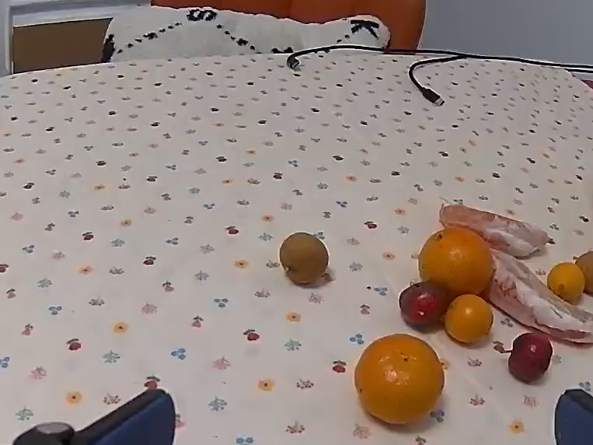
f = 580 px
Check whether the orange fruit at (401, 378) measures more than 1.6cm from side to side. yes
